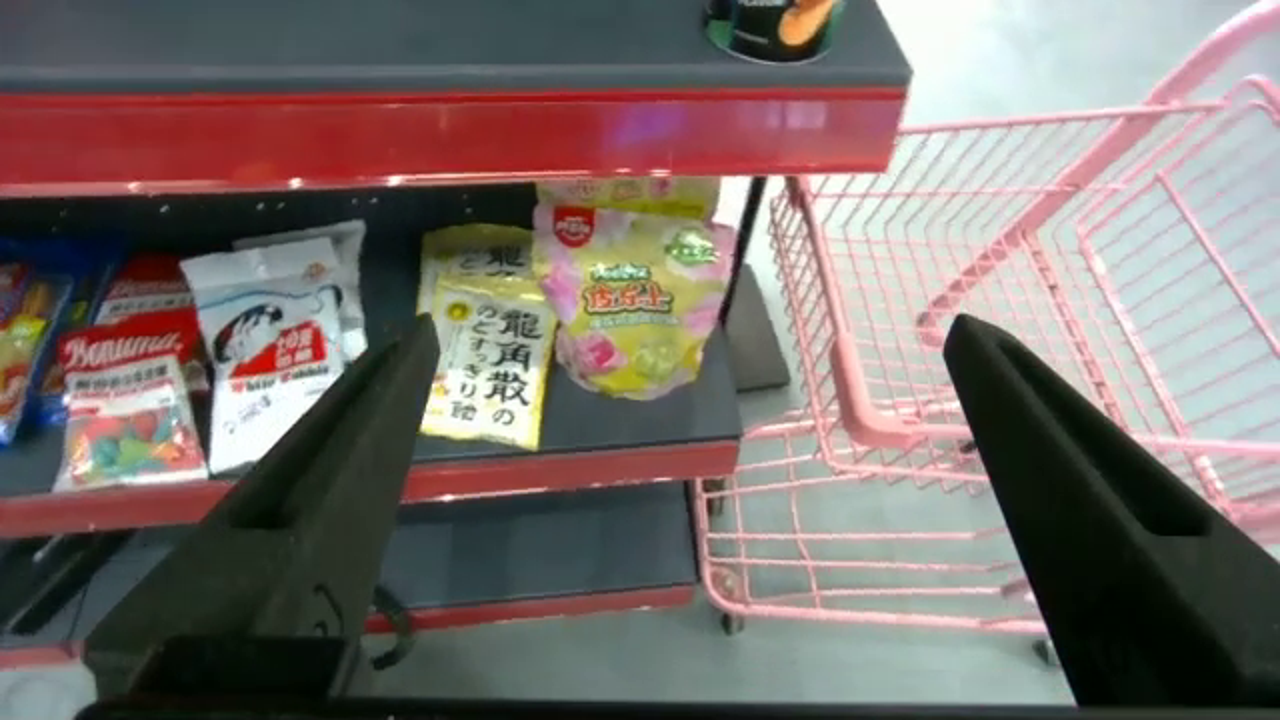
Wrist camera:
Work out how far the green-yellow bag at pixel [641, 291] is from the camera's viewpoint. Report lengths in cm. roughly 57.6 centimetres
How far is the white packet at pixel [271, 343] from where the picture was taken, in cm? roughly 63.8 centimetres
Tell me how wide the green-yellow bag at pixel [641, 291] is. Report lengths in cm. roughly 15.8 centimetres
